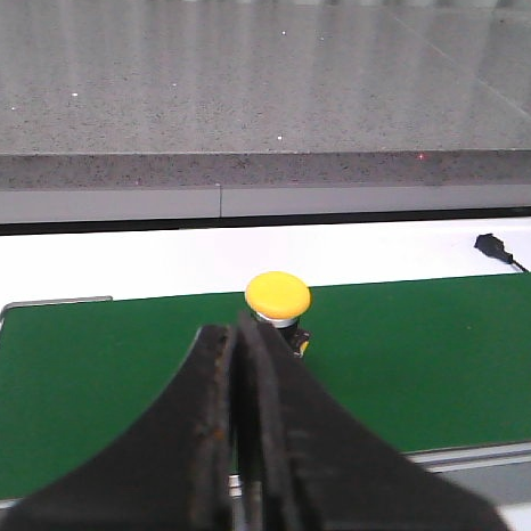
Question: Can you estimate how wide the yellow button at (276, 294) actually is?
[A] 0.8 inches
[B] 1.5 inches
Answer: [B] 1.5 inches

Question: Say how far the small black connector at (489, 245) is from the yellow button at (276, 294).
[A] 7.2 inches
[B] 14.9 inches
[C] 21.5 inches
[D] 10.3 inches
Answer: [B] 14.9 inches

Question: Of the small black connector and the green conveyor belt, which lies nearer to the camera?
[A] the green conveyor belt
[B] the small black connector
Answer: [A] the green conveyor belt

